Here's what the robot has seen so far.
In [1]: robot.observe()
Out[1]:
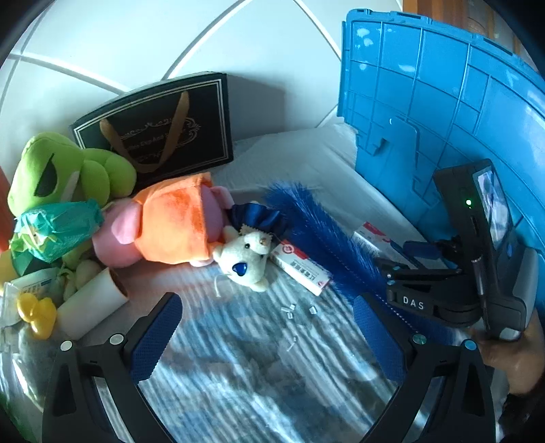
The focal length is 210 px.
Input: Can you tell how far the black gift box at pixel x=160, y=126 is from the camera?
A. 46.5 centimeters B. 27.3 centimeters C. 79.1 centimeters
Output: B. 27.3 centimeters
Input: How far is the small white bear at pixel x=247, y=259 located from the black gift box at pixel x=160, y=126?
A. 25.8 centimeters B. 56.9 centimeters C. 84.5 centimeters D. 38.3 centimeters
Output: A. 25.8 centimeters
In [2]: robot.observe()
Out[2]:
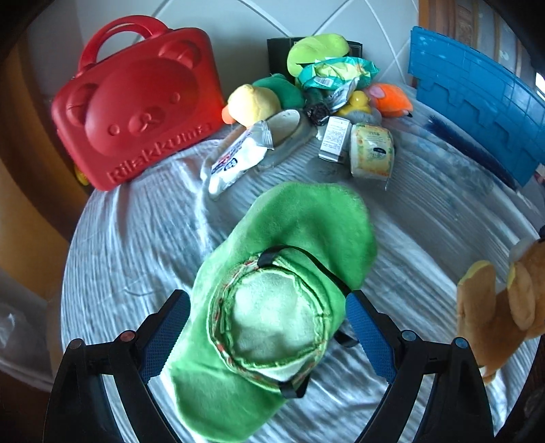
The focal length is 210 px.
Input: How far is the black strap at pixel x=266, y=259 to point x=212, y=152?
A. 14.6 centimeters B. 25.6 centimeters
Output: B. 25.6 centimeters
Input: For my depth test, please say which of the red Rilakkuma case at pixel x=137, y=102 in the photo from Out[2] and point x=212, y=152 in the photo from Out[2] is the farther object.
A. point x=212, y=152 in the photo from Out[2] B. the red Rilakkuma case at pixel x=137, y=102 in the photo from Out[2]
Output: A. point x=212, y=152 in the photo from Out[2]
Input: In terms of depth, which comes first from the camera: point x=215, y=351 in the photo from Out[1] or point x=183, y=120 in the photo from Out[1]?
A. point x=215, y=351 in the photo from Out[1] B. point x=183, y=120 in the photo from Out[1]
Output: A. point x=215, y=351 in the photo from Out[1]
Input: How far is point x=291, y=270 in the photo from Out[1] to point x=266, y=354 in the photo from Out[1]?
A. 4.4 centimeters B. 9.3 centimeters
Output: B. 9.3 centimeters
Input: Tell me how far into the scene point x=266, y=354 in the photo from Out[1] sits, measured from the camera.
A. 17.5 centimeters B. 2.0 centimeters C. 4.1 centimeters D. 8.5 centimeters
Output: A. 17.5 centimeters
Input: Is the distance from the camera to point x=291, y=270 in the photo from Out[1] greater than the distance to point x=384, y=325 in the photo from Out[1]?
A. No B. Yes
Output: B. Yes
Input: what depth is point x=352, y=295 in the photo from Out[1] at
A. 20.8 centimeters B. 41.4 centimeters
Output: A. 20.8 centimeters
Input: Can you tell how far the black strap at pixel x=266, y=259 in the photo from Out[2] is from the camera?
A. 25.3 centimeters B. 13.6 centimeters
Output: B. 13.6 centimeters
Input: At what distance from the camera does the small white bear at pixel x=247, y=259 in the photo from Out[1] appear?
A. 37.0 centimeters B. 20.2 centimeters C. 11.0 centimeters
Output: B. 20.2 centimeters
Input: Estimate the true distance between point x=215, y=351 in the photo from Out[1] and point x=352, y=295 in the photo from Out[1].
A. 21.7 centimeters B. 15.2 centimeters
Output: B. 15.2 centimeters
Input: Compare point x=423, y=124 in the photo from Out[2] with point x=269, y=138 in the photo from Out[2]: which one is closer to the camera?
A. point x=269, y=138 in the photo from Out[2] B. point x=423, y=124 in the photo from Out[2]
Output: A. point x=269, y=138 in the photo from Out[2]
